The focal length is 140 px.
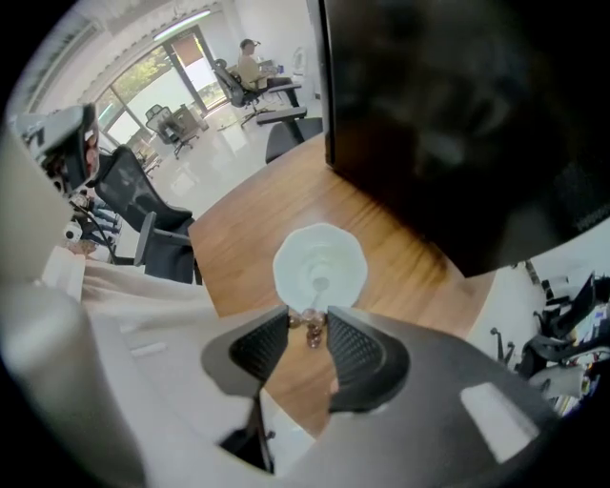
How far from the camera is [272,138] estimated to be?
925mm

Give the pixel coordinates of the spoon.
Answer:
(314, 333)

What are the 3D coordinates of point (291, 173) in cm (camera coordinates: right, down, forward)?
(-3.9, -16.0, 33.3)

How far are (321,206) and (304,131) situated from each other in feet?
2.747

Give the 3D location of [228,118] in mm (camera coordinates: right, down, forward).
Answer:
(-1726, -2639, 2345)

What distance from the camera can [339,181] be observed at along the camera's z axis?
0.303 metres

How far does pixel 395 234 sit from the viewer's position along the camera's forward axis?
0.242 m

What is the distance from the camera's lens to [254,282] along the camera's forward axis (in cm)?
24.9

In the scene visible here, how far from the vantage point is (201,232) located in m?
0.314

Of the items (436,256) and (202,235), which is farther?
(202,235)

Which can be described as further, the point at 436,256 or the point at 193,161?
the point at 193,161

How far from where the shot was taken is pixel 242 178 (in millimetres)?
1550

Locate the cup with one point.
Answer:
(341,253)

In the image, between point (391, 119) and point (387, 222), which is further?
point (387, 222)

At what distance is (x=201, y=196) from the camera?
1.586 meters

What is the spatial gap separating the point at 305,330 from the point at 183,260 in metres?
0.806

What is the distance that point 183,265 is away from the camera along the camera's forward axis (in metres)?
0.632

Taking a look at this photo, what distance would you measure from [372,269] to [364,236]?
0.197 ft

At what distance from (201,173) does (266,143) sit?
108.6 centimetres
